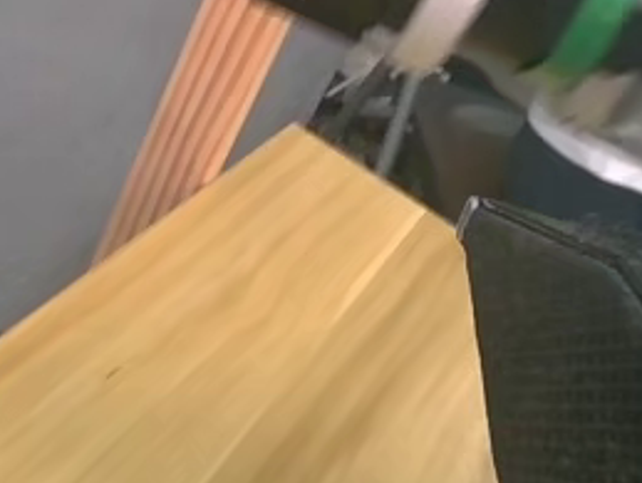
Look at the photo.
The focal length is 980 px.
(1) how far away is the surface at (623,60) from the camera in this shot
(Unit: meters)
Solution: 0.208 m
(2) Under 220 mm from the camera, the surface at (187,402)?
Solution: no
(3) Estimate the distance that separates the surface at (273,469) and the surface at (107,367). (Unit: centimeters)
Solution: 8.2 cm
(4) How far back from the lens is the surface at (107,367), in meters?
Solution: 0.425 m
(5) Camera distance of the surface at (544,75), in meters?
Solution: 0.213 m
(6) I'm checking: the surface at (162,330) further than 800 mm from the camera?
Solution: no
